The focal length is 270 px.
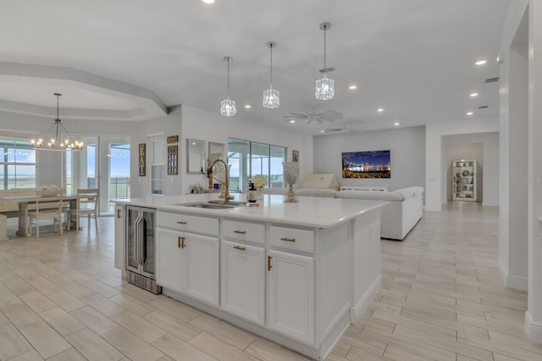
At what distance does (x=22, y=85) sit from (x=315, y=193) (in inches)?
233

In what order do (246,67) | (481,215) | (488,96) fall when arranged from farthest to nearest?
(481,215) > (488,96) > (246,67)

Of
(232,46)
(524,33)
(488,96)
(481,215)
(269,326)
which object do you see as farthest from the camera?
(481,215)

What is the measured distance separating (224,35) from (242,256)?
8.65ft

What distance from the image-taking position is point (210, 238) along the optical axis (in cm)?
221

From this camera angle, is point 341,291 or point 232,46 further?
point 232,46

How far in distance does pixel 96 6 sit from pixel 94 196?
4.56 m

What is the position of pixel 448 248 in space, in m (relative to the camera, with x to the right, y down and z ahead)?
(2.80, 1.07, 4.28)

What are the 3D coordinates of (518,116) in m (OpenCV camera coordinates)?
(2.40, -0.62, 2.61)

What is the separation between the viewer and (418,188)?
652 centimetres

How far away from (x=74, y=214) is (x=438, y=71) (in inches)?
301

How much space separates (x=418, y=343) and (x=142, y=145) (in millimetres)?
7539

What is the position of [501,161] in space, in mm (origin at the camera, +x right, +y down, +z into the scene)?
(2685, -220, 3152)

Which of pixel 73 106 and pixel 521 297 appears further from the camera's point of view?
pixel 73 106

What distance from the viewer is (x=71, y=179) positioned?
307 inches

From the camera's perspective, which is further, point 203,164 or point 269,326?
point 203,164

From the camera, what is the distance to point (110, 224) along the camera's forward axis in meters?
6.67

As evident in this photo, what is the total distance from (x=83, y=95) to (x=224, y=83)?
334 cm

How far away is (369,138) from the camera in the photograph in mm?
10287

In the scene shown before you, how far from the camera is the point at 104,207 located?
845cm

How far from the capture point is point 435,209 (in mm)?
8459

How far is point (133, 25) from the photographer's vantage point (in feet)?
10.1

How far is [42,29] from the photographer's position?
3170mm
